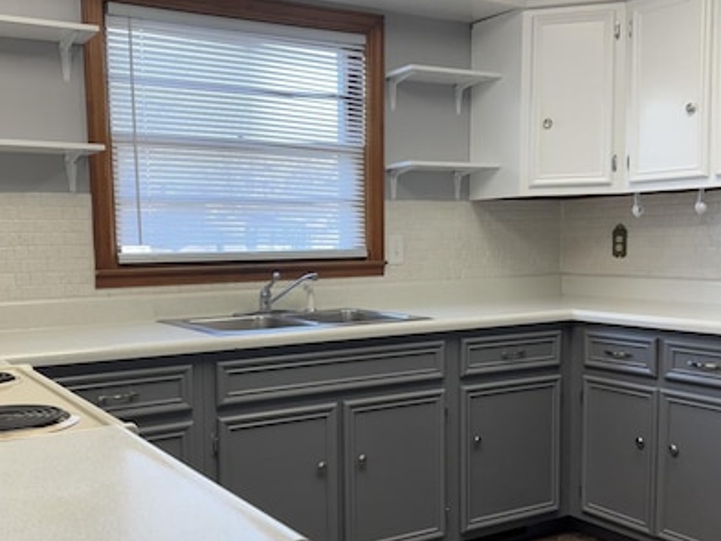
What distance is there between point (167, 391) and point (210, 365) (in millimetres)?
155

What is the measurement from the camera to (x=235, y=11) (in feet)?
10.4

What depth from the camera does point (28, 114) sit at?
9.06 feet

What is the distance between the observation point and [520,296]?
13.1 ft

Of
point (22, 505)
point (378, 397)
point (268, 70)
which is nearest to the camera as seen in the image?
point (22, 505)

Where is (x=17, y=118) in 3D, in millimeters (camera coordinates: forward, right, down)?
(2742, -1195, -531)

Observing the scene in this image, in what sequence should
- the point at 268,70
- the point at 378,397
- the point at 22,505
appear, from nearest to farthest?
the point at 22,505, the point at 378,397, the point at 268,70

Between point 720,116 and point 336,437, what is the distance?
1873 mm

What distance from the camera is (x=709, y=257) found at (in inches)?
139

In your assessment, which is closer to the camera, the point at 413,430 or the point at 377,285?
the point at 413,430

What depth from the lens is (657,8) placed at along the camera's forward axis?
11.1ft

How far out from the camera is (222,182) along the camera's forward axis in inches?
126

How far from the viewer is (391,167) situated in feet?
11.6

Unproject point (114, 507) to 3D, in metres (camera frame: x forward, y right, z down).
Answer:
(0.90, -0.28, 0.27)

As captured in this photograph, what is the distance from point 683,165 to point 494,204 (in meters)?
0.90

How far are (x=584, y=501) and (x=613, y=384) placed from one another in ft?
1.68

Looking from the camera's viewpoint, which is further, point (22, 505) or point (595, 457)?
point (595, 457)

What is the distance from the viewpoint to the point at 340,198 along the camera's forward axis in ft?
11.5

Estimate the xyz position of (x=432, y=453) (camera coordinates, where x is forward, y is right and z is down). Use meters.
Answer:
(2.95, 0.26, 0.67)

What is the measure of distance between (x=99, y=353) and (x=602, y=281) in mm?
2586

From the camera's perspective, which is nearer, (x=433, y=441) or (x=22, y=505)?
(x=22, y=505)

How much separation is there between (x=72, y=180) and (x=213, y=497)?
7.11 feet

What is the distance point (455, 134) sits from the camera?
3816 mm
